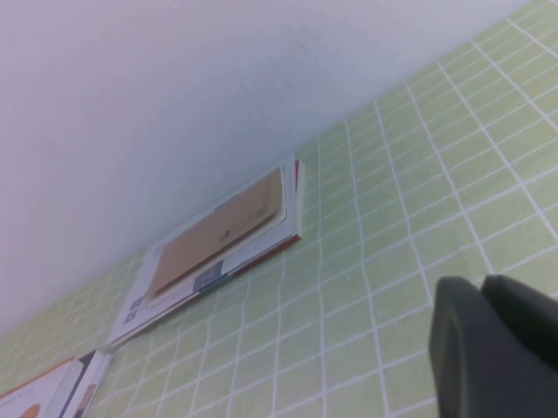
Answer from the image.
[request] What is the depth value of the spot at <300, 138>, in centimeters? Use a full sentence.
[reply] Seen from the camera, the spot at <300, 138> lies at a depth of 80.7 cm.
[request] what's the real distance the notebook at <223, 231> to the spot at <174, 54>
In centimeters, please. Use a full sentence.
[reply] A straight line from the notebook at <223, 231> to the spot at <174, 54> would be 26.7 cm long.
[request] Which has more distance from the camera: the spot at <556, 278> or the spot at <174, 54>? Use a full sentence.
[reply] Seen from the camera, of the spot at <174, 54> and the spot at <556, 278> the further one is the spot at <174, 54>.
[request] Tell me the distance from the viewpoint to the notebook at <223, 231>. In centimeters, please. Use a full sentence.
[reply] The estimated depth of the notebook at <223, 231> from the camera is 67.2 cm.
